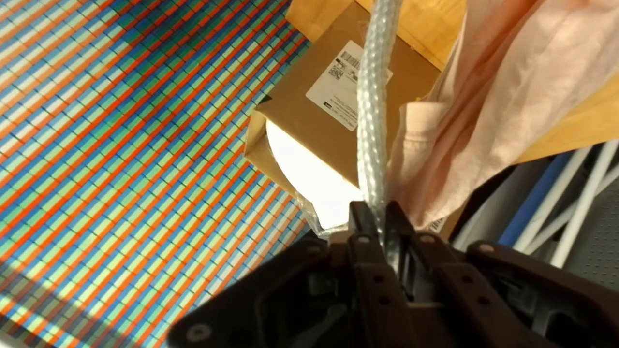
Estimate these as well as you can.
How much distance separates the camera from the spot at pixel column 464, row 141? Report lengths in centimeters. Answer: 18.5 centimeters
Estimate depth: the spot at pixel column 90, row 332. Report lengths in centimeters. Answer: 85.6 centimeters
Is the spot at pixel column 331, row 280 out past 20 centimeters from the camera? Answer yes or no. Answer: no
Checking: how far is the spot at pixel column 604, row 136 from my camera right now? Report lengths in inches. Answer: 23.8 inches
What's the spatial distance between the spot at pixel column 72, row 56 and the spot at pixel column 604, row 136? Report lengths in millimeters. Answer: 1179 millimeters
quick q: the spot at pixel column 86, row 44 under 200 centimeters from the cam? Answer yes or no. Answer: yes
